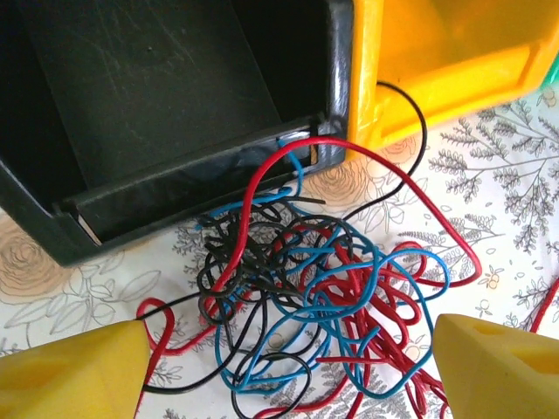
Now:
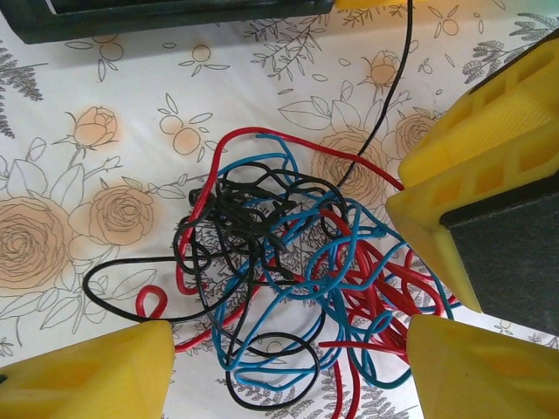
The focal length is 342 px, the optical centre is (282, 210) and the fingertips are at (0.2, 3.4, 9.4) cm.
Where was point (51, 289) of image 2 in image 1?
[59, 294]
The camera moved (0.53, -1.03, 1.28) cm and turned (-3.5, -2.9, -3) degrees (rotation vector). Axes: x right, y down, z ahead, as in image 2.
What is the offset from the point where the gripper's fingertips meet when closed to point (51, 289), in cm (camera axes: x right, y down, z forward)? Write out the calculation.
Match in image 1: (59, 294)
Lens distortion: small
Corrected for the turn = (59, 294) rotated by (3.5, 2.9, 3) degrees = (82, 259)
Disparity in x = 82 − 51 = 31 px
Pixels from centre = 82 − 282 = -200 px
Depth = (focal length × move right − pixels from centre × move ahead) / disparity = (342 × 0.53 − (-200) × 1.28) / 31 = (181.26 − (-256)) / 31 = 437.26 / 31 = 14.1 cm
Right of the camera ≈ -9.7 cm
Down from the camera ≈ 3.3 cm
Offset = (right, down, depth) − fingertips = (-9.7, 3.3, 14.1) − (0.2, 3.4, 9.4) = (-9.9, -0.1, 4.7) cm
Between the fingers? no
